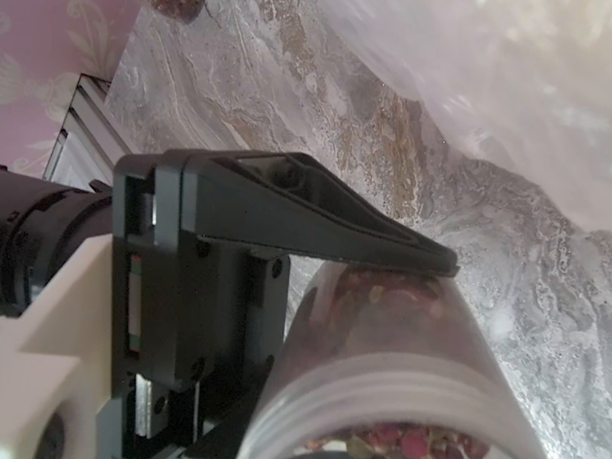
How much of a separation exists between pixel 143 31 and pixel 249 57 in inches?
7.12

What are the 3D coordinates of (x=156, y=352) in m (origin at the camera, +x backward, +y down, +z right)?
(-0.167, 0.037, -0.046)

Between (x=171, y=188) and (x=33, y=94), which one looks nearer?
(x=171, y=188)

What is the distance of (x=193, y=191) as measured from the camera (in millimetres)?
152

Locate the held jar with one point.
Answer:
(393, 396)

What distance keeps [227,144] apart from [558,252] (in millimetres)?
322

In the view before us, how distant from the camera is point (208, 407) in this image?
0.625 feet

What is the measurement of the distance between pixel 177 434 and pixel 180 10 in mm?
446

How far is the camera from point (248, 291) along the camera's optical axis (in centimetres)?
19.6

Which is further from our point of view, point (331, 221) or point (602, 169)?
point (331, 221)

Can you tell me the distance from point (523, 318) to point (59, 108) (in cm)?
63.3

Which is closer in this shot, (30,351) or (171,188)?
(30,351)

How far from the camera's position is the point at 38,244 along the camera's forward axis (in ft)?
0.650

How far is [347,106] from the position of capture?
0.405 meters

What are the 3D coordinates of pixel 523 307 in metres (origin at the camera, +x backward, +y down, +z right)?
(-0.299, 0.046, 0.139)

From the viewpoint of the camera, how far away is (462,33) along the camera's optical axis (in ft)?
0.207

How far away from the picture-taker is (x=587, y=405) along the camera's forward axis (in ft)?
0.881

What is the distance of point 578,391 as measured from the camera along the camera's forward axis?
0.272m
